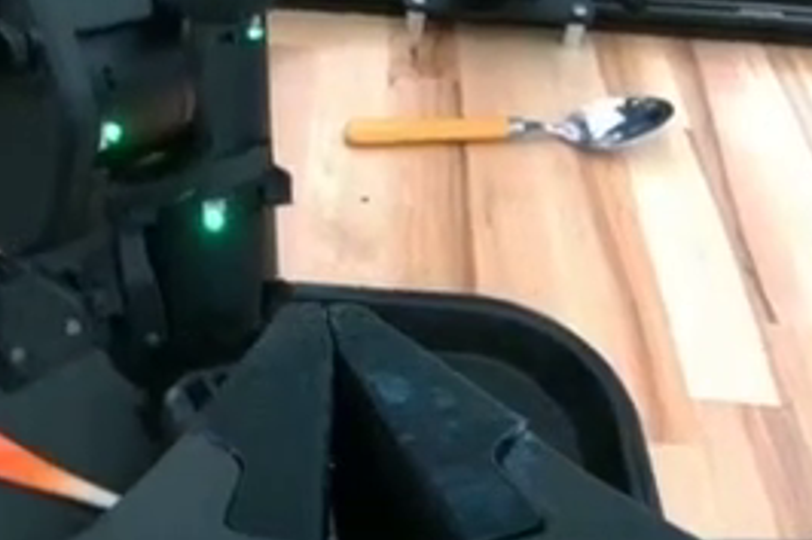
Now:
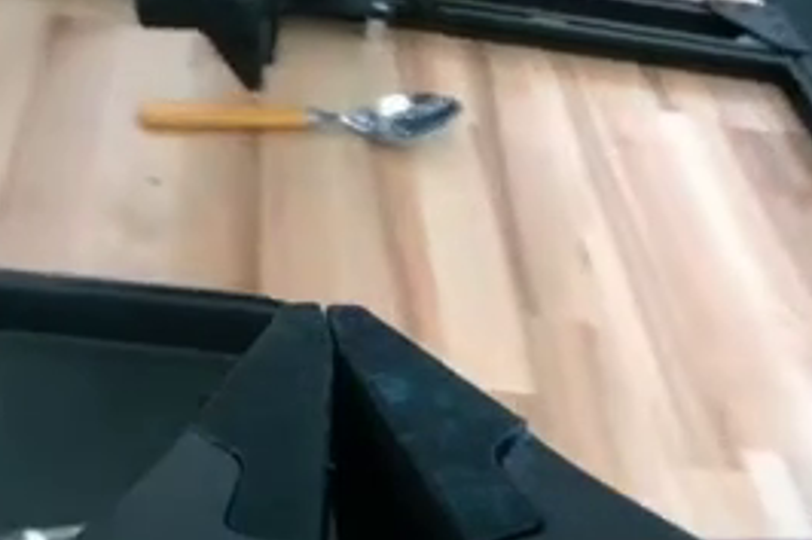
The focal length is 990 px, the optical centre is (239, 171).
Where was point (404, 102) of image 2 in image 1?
[612, 106]
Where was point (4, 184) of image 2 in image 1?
hidden
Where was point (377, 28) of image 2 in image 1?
[576, 34]
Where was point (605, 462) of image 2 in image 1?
out of view
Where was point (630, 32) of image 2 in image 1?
out of view
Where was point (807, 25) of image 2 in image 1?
out of view
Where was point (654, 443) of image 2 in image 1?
out of view
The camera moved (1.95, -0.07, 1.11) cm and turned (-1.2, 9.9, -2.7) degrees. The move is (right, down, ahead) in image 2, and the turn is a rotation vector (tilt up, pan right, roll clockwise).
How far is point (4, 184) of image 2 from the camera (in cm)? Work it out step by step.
Same point in image 1: hidden, so can't triangulate
Depth by eye ≈ 52.0 cm
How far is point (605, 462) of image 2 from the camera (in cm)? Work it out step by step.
Same point in image 1: out of view, so can't triangulate
Depth by eye ≈ 44.9 cm
